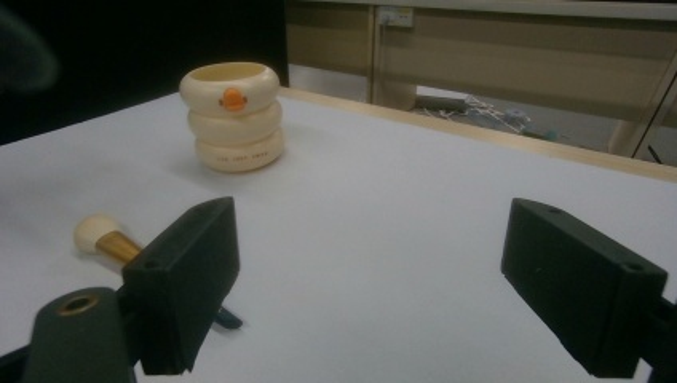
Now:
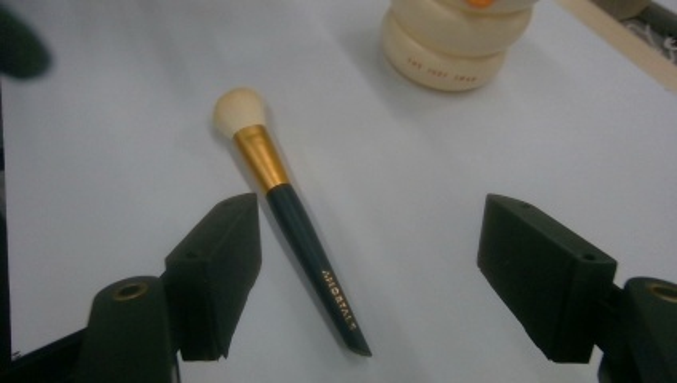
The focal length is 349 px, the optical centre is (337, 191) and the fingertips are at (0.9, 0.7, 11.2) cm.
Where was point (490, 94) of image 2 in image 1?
[288, 160]
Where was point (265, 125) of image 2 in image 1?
[121, 230]
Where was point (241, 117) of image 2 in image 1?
[98, 230]
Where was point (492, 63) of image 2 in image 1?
[275, 140]
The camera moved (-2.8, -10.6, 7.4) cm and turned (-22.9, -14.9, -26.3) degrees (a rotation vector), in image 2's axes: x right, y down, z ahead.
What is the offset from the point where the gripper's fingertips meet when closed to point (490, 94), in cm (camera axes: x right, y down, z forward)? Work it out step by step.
Match in image 1: (288, 160)
Lens distortion: small
With the camera's turn undone = (288, 160) rotated by (22.9, 14.9, 26.3) degrees = (434, 10)
Parallax in y = 10 - 94 = -84 px
Pixels from centre = 10 - 191 = -181 px
Depth = (focal length * move down - pixels from centre * move ahead) / parallax = (349 * (-10.6) - (-181) * 7.4) / (-84) = (-3699.4 - (-1339.4)) / (-84) = -2360 / (-84) = 28.1 cm
Right of the camera = (x - centre x) * depth / focal length = (490 - 337) * 28.1 / 349 = 12.3 cm
Down from the camera = (y - centre y) * depth / focal length = (94 - 191) * 28.1 / 349 = -7.8 cm
Offset = (right, down, depth) - fingertips = (12.3, -7.8, 28.1) - (0.9, 0.7, 11.2) = (11.4, -8.5, 16.9) cm
If I closed now, would that point be between the fingertips? no
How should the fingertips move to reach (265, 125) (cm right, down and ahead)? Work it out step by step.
Match in image 1: (121, 230)
Lens distortion: small
With the camera's turn undone = (121, 230) rotated by (22.9, 14.9, 26.3) degrees = (253, 16)
Parallax in y = 16 - 125 = -109 px
Pixels from centre = 16 - 191 = -175 px
Depth = (focal length * move down - pixels from centre * move ahead) / parallax = (349 * (-10.6) - (-175) * 7.4) / (-109) = (-3699.4 - (-1295)) / (-109) = -2404.4 / (-109) = 22.1 cm
Right of the camera = (x - centre x) * depth / focal length = (265 - 337) * 22.1 / 349 = -4.6 cm
Down from the camera = (y - centre y) * depth / focal length = (125 - 191) * 22.1 / 349 = -4.2 cm
Offset = (right, down, depth) - fingertips = (-4.6, -4.2, 22.1) - (0.9, 0.7, 11.2) = (-5.5, -4.9, 10.9) cm
If I closed now, would that point be between the fingertips? no
